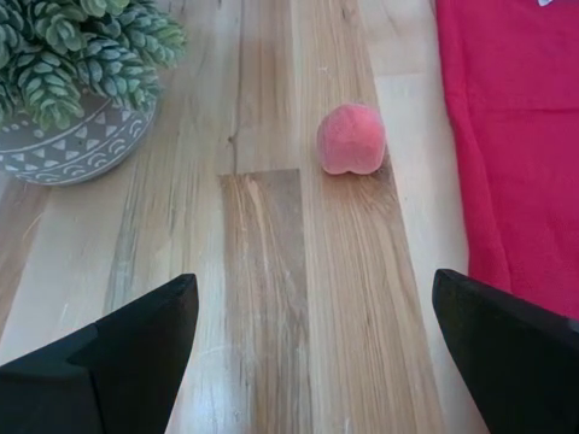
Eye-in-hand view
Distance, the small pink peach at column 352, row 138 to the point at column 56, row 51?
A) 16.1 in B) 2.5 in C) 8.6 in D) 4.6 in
D)
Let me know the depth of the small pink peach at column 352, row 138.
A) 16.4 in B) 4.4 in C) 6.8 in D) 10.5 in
C)
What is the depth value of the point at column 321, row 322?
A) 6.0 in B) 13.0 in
A)
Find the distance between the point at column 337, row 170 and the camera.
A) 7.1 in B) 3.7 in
A)
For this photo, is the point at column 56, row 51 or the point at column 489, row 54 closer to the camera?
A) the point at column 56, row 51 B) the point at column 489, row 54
A)
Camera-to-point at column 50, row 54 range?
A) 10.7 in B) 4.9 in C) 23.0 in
B)
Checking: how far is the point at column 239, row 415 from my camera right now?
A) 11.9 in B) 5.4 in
B)
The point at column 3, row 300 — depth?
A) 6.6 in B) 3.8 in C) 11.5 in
A)
